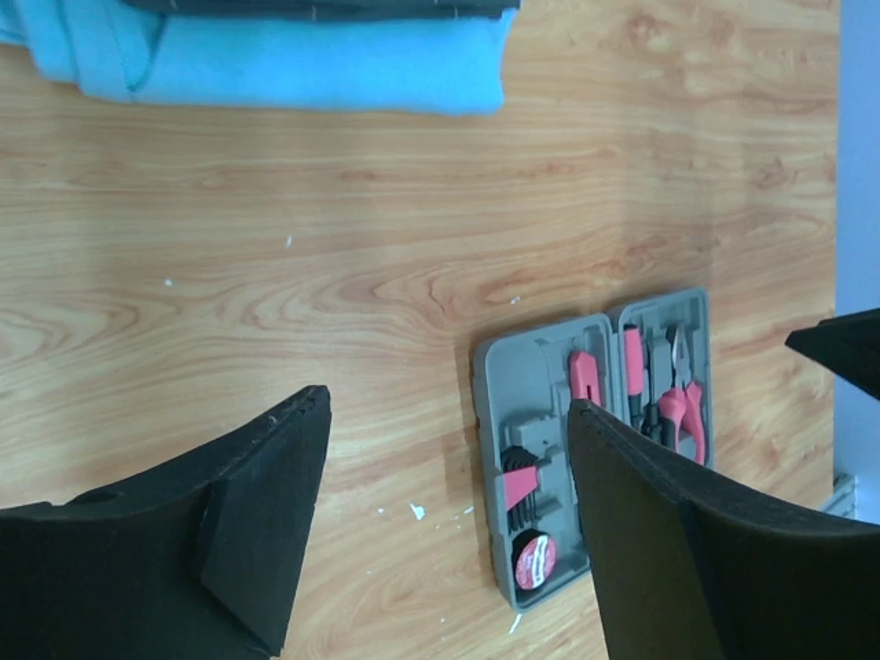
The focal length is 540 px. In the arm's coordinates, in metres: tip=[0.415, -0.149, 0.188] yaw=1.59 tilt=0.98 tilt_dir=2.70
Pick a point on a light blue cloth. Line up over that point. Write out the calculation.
Light blue cloth: at (124, 54)
Going straight down, the gripper lands at: (278, 355)
Offset right in the picture ≈ -0.075 m
Offset up in the picture ≈ 0.127 m
Picture right, in the arm's axes = (cos(yaw), sin(yaw)) = (cos(1.59), sin(1.59)) = (-0.019, 1.000)
Picture up, in the arm's axes = (-sin(yaw), cos(yaw)) = (-1.000, -0.019)
Move = offset right · picture right + offset up · picture up = -0.075 · (-0.019, 1.000) + 0.127 · (-1.000, -0.019) = (-0.126, -0.077) m
Goal = tip + move = (0.415, -0.149) + (-0.126, -0.077) = (0.289, -0.226) m
Distance to move = √((-0.126)² + (-0.077)²) = 0.148 m
Already lined up (within 0.02 m)? 0.148 ≥ 0.02, so no
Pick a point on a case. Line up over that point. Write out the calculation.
Case: at (520, 370)
Going straight down, the gripper lands at: (278, 355)
Offset right in the picture ≈ 0.172 m
Offset up in the picture ≈ -0.014 m
Picture right, in the arm's axes = (cos(yaw), sin(yaw)) = (cos(1.59), sin(1.59)) = (-0.019, 1.000)
Picture up, in the arm's axes = (-sin(yaw), cos(yaw)) = (-1.000, -0.019)
Move = offset right · picture right + offset up · picture up = 0.172 · (-0.019, 1.000) + (-0.014) · (-1.000, -0.019) = (0.011, 0.172) m
Goal = tip + move = (0.415, -0.149) + (0.011, 0.172) = (0.426, 0.023) m
Distance to move = √(0.011² + 0.172²) = 0.172 m
Already lined up (within 0.02 m)? 0.172 ≥ 0.02, so no
